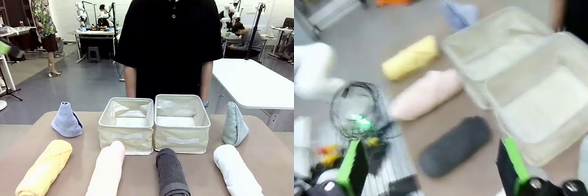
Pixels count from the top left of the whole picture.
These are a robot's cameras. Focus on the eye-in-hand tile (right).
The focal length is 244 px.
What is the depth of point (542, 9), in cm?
219.5
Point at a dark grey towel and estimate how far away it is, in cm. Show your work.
Pixel: (454, 145)
Endpoints: (422, 171), (487, 123)
Apparent size = sqrt((487 - 422)^2 + (171 - 123)^2) = 81 px
True size: about 21.0 cm
Depth = focal length * true size / apparent size = 244 * 21.0 / 81 = 63.3 cm
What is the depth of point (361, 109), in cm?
102.6
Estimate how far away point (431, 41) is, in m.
0.921
